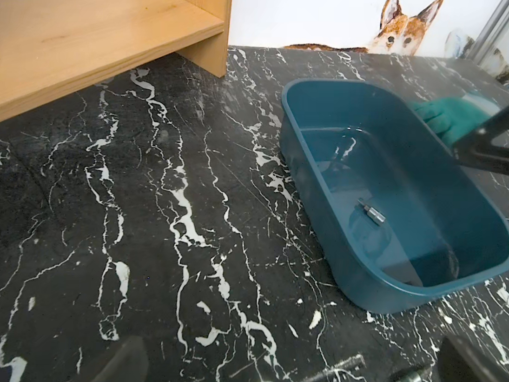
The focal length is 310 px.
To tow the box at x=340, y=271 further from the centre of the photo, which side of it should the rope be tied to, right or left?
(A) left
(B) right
B
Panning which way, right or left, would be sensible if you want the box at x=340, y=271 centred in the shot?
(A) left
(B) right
B
